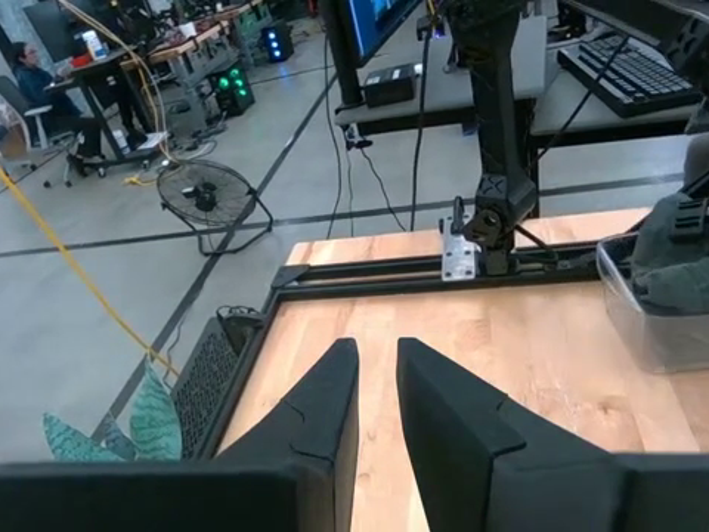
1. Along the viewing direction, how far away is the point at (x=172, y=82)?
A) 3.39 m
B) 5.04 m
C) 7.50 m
B)
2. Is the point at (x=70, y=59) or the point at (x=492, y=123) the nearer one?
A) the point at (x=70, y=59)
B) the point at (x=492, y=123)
B)
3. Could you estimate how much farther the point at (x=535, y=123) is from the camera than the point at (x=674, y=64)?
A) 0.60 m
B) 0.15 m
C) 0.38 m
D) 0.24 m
A)
